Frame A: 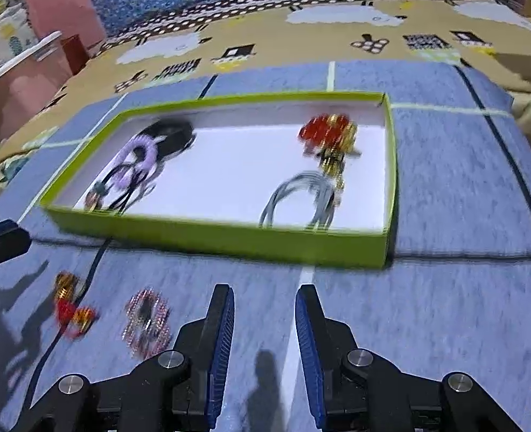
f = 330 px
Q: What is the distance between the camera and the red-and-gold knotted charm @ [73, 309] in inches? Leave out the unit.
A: 7.5
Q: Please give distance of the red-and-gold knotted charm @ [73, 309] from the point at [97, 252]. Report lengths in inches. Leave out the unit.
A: 2.1
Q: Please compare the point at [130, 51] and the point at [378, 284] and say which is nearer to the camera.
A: point at [378, 284]
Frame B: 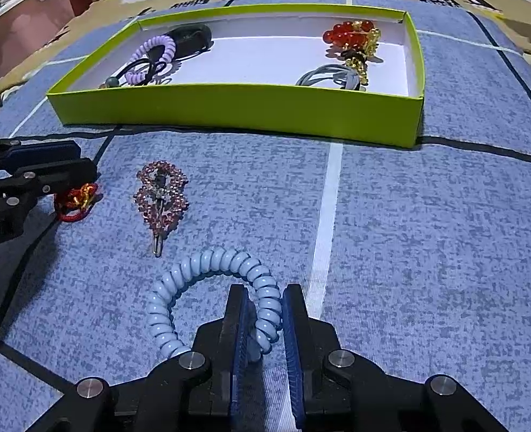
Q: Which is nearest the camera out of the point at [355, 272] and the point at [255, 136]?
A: point at [355, 272]
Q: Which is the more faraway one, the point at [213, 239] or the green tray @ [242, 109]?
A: green tray @ [242, 109]
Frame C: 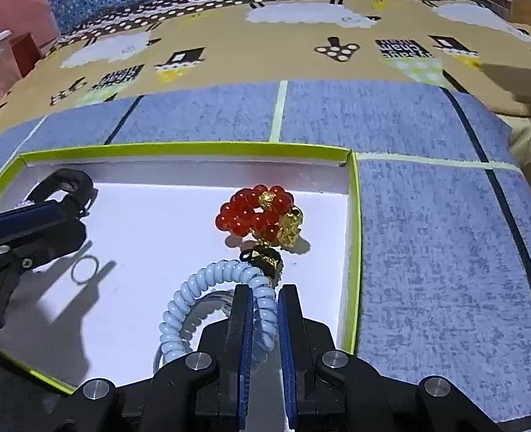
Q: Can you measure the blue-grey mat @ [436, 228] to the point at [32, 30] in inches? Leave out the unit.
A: 66.1
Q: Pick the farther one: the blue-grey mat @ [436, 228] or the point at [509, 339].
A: blue-grey mat @ [436, 228]
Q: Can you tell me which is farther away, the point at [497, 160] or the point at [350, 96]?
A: point at [350, 96]
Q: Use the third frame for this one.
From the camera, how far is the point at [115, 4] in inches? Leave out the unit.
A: 41.2
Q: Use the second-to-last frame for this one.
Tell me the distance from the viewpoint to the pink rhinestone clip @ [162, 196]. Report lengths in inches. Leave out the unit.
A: 6.5
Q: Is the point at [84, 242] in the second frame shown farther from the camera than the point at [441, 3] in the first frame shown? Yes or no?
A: No
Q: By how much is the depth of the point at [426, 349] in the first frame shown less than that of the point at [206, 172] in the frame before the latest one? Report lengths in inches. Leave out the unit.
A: 1.5
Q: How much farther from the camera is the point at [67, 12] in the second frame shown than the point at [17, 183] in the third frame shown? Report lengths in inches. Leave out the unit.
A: 27.4
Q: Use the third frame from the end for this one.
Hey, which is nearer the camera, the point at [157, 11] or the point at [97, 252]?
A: point at [97, 252]
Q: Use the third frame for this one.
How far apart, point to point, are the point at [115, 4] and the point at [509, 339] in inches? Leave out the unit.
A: 58.8
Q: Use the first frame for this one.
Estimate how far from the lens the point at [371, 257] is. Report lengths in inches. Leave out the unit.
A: 6.7
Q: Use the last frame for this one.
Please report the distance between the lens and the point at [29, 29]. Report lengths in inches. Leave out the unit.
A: 41.0
